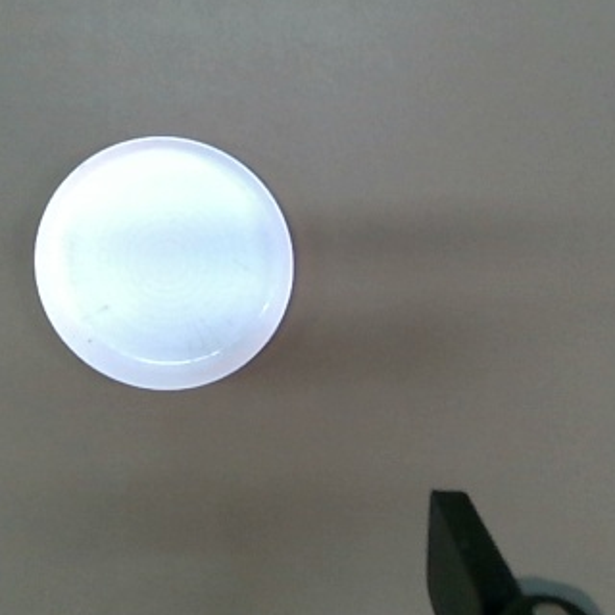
is the white plate thinner than 120 millimeters across
(yes/no)
no
How far away from the viewer does the white plate sit?
about 547 millimeters
